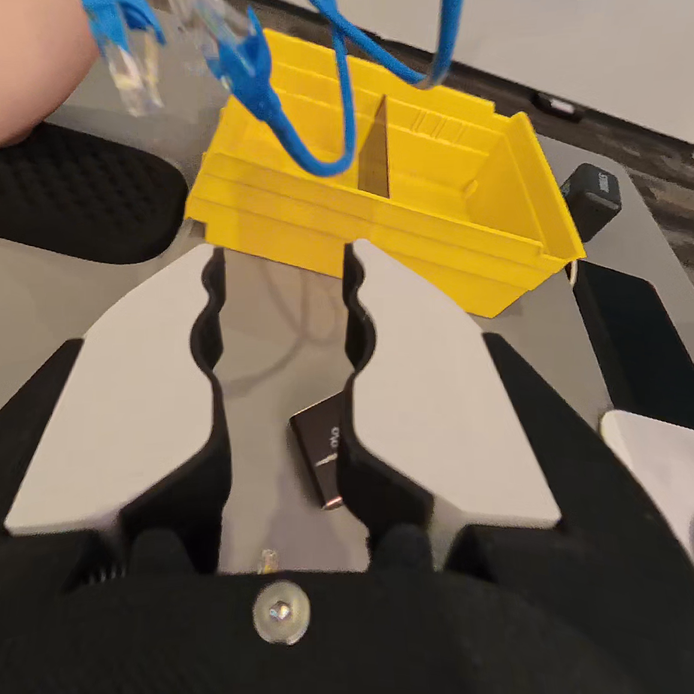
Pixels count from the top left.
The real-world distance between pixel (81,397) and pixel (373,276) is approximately 7 cm.
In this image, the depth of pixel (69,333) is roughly 30 cm.
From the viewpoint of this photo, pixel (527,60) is 265 cm away.
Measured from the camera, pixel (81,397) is 8 cm away.
